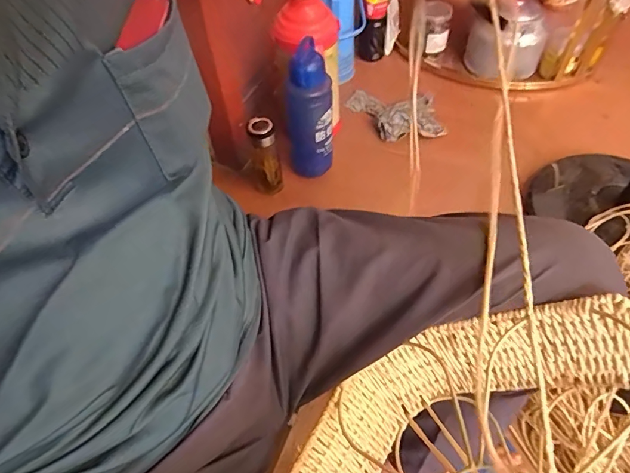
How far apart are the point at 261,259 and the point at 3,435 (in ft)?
0.79

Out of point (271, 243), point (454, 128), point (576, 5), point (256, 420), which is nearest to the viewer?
point (256, 420)

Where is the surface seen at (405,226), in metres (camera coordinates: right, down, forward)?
(0.088, -0.010, 0.427)

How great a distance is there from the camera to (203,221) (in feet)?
1.12

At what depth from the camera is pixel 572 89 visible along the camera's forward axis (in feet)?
4.11

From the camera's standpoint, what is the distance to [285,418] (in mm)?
424

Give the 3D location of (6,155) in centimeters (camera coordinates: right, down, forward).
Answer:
(-14.1, -3.7, 20.1)

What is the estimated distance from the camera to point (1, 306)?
0.752ft

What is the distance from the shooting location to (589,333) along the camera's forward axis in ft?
1.22

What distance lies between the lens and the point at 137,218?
0.32 meters

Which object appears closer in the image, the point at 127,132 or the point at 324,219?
the point at 127,132

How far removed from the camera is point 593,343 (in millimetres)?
379

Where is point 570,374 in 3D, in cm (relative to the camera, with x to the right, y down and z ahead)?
(24.0, 12.9, 41.3)

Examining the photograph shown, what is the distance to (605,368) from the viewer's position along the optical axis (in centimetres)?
39.3

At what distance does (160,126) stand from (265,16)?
37.46 inches

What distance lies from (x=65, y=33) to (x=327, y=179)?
2.950ft

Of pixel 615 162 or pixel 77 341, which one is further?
pixel 615 162

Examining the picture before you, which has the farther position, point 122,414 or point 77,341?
point 122,414

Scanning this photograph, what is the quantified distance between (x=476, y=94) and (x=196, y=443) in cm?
123.8

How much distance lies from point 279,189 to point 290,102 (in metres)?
0.22

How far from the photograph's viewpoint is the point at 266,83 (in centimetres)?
113.9

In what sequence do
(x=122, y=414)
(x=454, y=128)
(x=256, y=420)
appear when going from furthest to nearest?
1. (x=454, y=128)
2. (x=256, y=420)
3. (x=122, y=414)

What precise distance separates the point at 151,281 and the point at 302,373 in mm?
185
